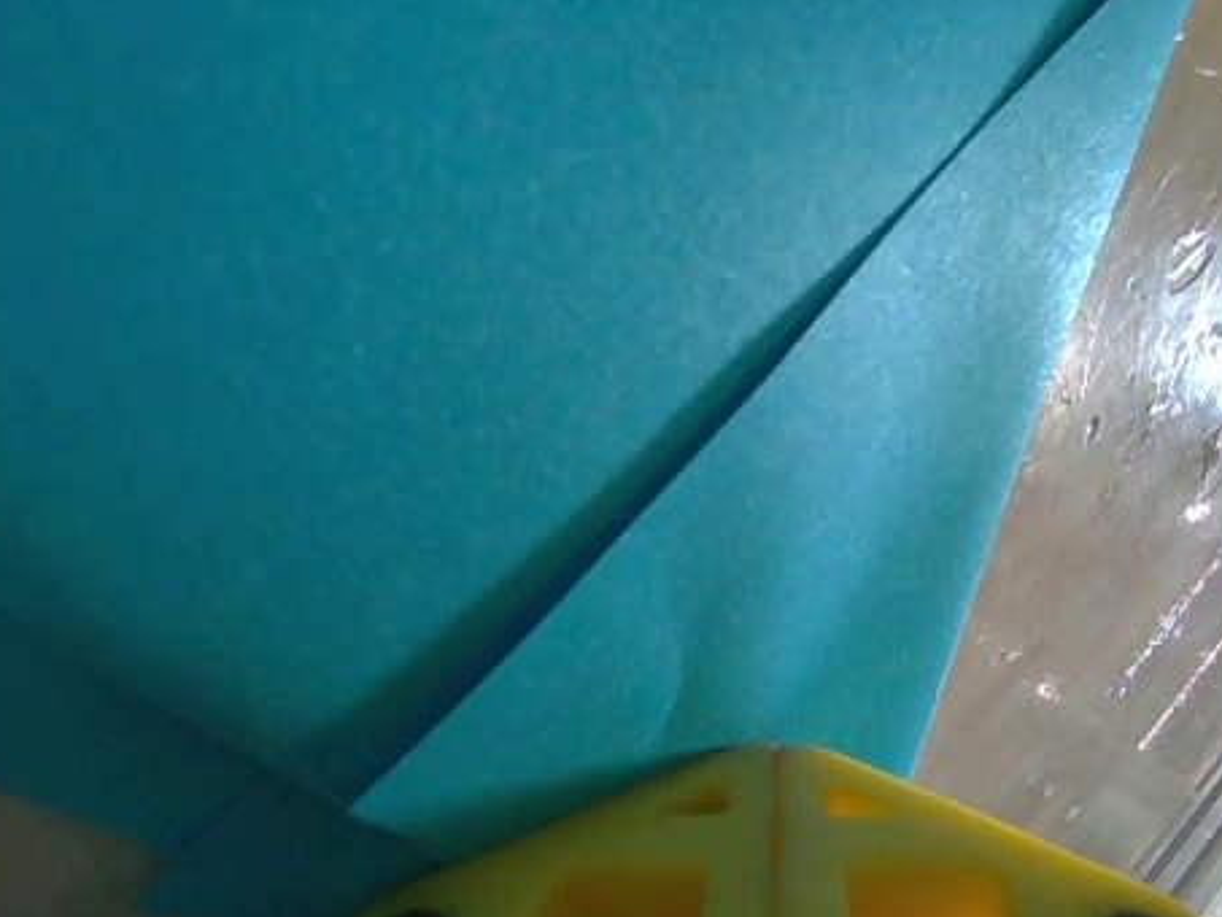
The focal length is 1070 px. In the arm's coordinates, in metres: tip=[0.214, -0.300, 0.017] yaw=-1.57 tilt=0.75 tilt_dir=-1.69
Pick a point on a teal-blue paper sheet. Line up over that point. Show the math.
Teal-blue paper sheet: pixel (416, 136)
Spot straight below the gripper: (751, 781)
Gap right in the picture ≈ -0.021 m
Gap up in the picture ≈ 0.063 m
Picture right, in the arm's axes = (cos(yaw), sin(yaw)) = (cos(-1.57), sin(-1.57)) = (0.001, -1.000)
Picture up, in the arm's axes = (-sin(yaw), cos(yaw)) = (1.000, 0.001)
Move = gap right × picture right + gap up × picture up = -0.021 × (0.001, -1.000) + 0.063 × (1.000, 0.001) = (0.063, 0.021) m
Target = tip + move = (0.214, -0.300) + (0.063, 0.021) = (0.277, -0.279) m
Length of the move = √(0.063² + 0.021²) = 0.066 m
Already lined up (within 0.02 m)? 0.066 ≥ 0.02, so no
